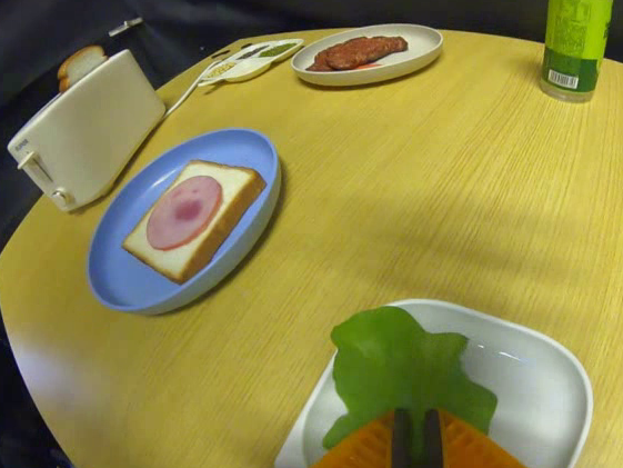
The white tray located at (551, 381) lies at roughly 14.7 centimetres from the camera.
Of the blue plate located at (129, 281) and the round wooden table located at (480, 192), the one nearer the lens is the round wooden table.
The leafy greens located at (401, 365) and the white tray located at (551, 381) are 8.9 centimetres apart.
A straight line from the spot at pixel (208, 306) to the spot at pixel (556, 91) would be 39.6 centimetres long.
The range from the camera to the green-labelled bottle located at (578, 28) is 21.1 centimetres.
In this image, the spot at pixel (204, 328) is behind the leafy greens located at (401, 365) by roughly 10.2 centimetres.
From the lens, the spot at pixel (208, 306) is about 26.2 centimetres away.
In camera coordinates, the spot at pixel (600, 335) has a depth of 15.4 centimetres.
